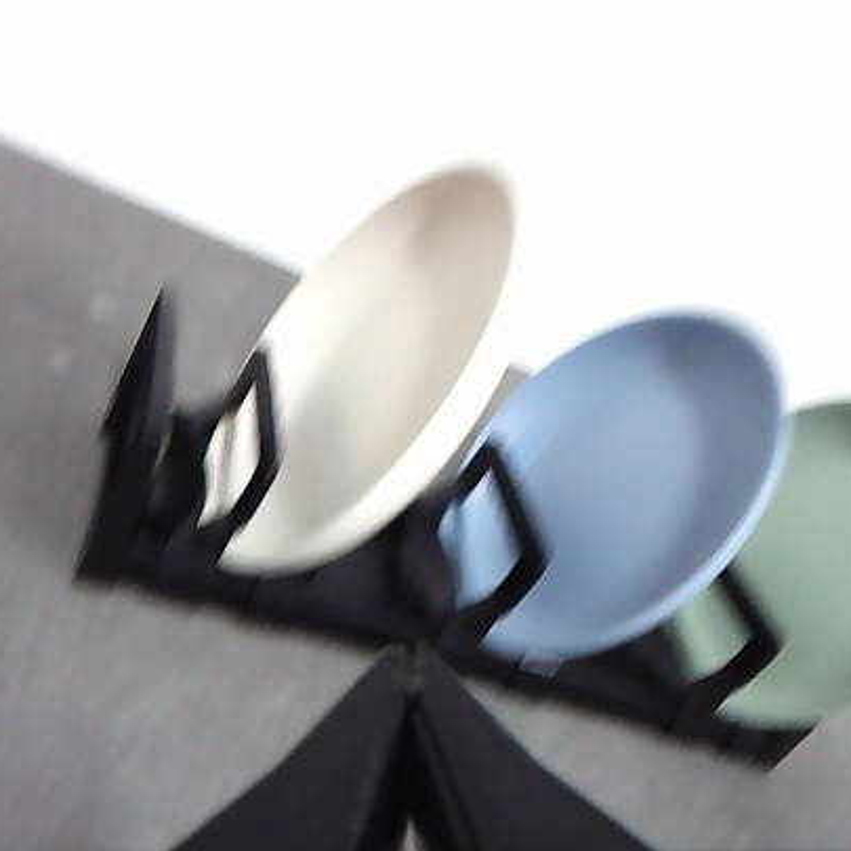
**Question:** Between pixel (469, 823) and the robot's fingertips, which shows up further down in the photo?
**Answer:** Pixel (469, 823).

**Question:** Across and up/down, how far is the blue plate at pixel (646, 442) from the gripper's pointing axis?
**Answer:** Right: 12.2 cm, then down: 8.1 cm.

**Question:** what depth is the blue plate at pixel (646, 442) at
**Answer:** 49.1 cm.

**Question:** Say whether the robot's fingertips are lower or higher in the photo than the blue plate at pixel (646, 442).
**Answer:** Lower.

